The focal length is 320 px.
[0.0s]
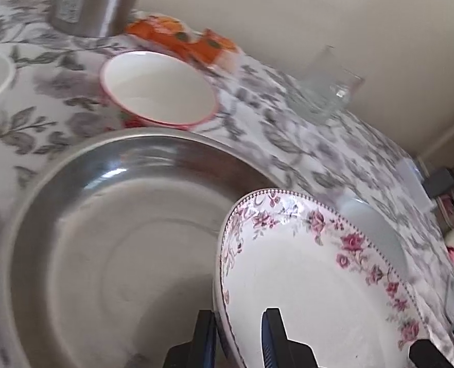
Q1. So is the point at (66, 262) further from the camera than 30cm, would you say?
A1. no

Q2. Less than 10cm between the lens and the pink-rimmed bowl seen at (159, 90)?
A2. no

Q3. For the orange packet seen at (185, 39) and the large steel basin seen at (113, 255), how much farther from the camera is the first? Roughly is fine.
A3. 22cm

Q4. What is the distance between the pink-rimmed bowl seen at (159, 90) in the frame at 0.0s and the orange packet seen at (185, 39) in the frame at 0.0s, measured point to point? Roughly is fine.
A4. 13cm

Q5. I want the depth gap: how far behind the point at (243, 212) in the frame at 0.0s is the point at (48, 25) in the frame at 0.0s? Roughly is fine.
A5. 20cm

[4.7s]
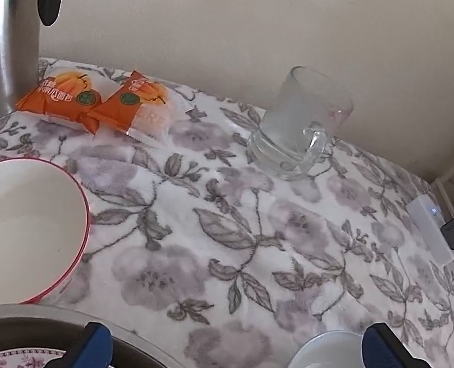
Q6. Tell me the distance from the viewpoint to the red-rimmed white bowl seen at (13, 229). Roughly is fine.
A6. 22cm

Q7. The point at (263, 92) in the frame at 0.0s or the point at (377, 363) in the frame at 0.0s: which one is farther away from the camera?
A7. the point at (263, 92) in the frame at 0.0s

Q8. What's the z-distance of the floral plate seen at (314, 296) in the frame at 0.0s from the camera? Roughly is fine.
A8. 18cm

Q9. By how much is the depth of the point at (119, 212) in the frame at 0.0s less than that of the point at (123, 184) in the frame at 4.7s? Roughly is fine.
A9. 7cm

